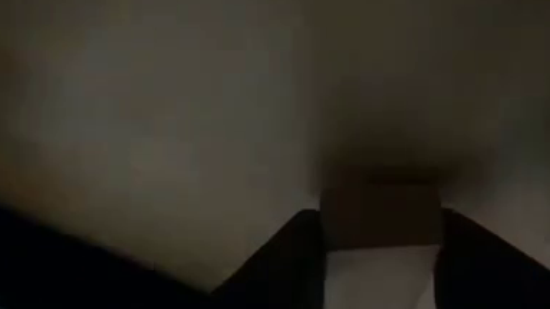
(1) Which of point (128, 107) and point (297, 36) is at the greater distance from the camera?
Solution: point (128, 107)
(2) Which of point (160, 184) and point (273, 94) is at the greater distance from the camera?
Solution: point (160, 184)
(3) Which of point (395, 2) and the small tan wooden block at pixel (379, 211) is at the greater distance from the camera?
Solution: small tan wooden block at pixel (379, 211)
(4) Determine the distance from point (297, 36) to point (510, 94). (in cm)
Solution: 3.7
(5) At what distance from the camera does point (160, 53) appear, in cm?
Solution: 8.4
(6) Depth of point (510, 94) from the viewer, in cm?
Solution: 7.5
